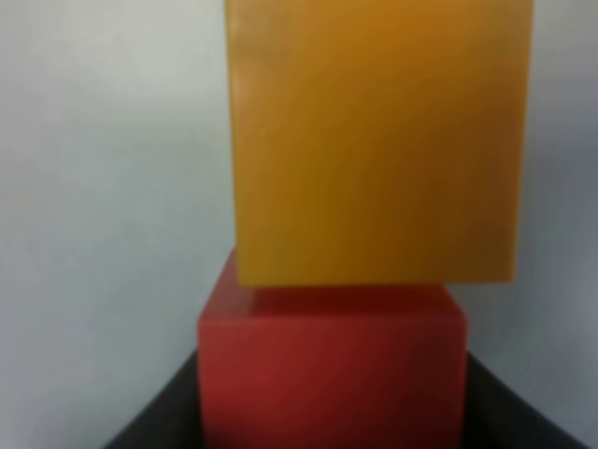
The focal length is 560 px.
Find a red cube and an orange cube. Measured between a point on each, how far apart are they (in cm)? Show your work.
Red cube: pixel (332, 369), depth ≈ 9.0 cm
Orange cube: pixel (374, 140), depth ≈ 7.7 cm
Gap in the image plane ≈ 3.5 cm
Depth gap = 9.0 - 7.7 = 1.3 cm
Straight-line distance = √(gap in the image plane² + depth gap²) = √(3.5² + 1.3²) = 3.7 cm
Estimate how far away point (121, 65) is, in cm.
12.4
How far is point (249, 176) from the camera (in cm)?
7.8
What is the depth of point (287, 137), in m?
0.077
